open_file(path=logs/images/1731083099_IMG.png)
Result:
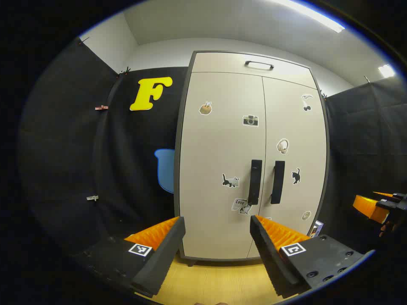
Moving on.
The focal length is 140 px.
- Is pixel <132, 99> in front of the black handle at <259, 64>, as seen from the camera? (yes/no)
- No
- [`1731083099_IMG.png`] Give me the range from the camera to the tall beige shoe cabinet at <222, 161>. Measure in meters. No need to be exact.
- Around 0.38 metres
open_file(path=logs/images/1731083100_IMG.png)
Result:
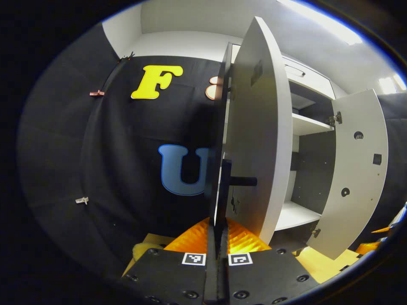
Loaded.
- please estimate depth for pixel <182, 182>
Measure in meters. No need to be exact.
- Around 0.61 metres
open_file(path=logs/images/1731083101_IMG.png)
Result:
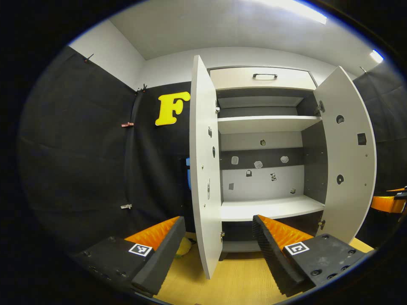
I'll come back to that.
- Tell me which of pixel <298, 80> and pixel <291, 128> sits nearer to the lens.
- Pixel <298, 80>
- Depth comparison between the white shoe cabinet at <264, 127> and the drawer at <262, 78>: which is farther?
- The white shoe cabinet
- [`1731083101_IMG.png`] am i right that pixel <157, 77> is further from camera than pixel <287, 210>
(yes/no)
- Yes
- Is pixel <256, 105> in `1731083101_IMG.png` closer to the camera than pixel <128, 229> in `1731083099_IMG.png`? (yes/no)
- Yes
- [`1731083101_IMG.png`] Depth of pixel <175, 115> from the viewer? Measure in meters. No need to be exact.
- Around 0.84 metres
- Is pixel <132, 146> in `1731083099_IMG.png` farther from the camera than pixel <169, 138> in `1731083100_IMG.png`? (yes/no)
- Yes
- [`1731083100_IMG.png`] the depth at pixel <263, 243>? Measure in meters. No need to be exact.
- Around 0.07 metres
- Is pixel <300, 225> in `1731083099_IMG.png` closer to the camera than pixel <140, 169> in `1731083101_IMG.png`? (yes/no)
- Yes
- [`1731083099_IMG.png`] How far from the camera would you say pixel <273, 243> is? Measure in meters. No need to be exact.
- Around 0.07 metres
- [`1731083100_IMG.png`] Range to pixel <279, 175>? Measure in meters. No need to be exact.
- Around 0.09 metres
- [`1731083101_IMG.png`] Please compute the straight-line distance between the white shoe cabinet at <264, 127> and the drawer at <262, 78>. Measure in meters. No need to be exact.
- Around 0.26 metres
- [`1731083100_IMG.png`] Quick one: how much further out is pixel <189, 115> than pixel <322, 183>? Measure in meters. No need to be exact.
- Around 0.23 metres
